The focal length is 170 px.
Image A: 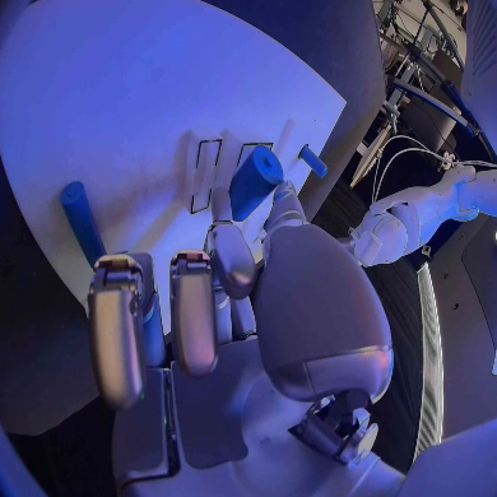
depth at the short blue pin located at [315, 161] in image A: 8in.
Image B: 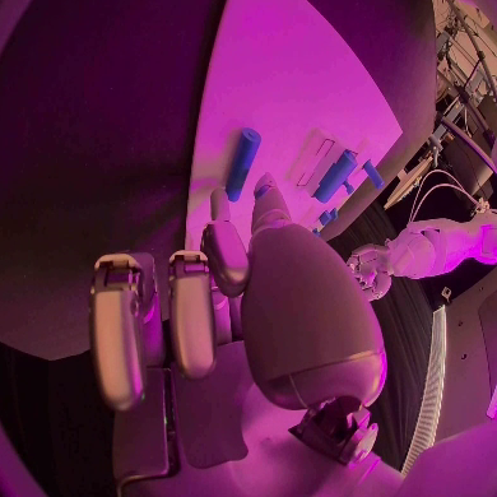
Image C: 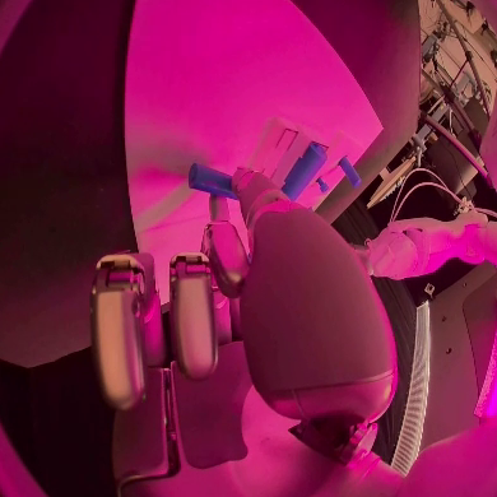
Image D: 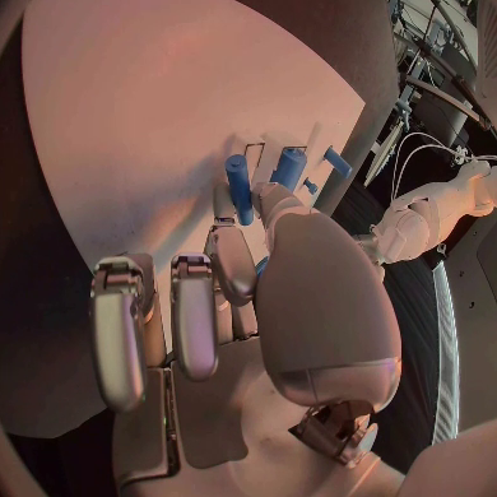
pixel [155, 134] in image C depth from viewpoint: 3in.
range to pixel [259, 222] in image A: 11in.
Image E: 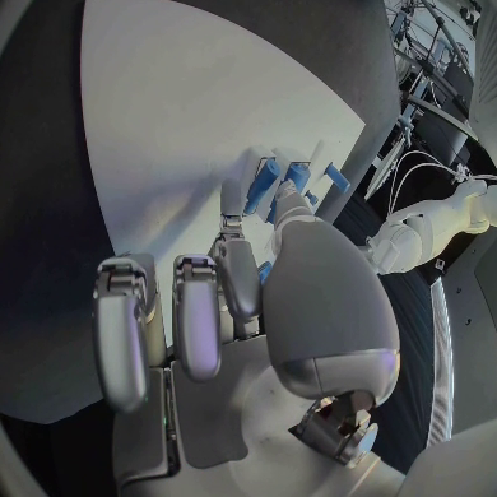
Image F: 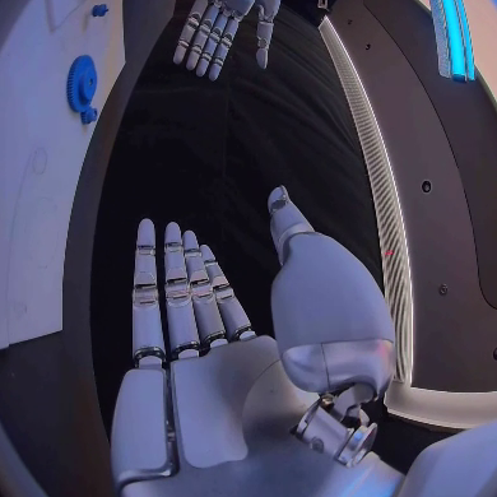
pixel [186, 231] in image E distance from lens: 6in.
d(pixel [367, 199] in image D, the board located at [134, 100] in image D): 97in.
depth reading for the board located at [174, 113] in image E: 3in.
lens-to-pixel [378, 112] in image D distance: 13in.
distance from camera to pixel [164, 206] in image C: 5in.
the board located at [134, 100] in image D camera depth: 2in.
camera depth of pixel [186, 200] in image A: 5in.
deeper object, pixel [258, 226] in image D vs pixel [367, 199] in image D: Pixel [367, 199] in image D.
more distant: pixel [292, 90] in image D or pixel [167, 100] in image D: Pixel [292, 90] in image D.
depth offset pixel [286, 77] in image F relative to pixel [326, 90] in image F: -11in.
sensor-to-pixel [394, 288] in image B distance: 55in.
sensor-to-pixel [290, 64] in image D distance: 4in.
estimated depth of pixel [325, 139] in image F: 45in.
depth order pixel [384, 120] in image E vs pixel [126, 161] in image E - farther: Pixel [384, 120] in image E.
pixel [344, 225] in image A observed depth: 65in.
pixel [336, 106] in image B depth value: 5in.
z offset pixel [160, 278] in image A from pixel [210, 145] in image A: 3in.
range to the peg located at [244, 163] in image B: 5in.
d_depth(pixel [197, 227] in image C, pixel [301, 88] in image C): 3in.
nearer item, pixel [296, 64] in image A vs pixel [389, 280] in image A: Pixel [296, 64] in image A.
